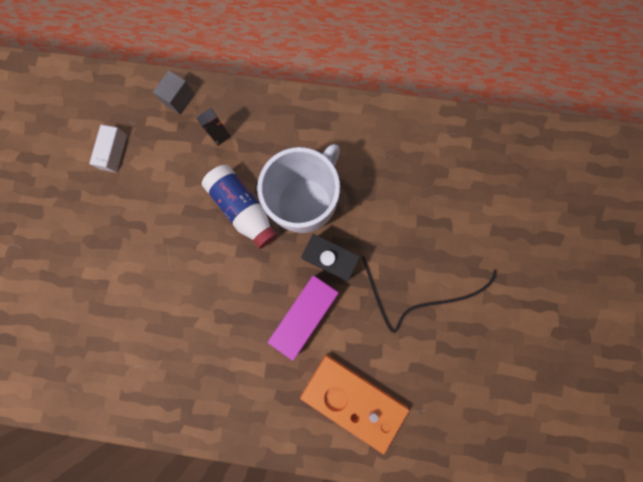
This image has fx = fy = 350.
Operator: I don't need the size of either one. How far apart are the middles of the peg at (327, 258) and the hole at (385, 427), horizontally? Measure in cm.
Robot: 22
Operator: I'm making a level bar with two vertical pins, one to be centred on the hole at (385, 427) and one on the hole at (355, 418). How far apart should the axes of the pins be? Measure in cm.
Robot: 4
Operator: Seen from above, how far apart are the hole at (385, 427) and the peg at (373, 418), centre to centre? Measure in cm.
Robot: 2
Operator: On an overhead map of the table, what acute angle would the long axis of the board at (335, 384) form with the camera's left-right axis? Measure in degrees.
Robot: 32
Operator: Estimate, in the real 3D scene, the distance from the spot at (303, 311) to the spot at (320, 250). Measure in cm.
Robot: 8
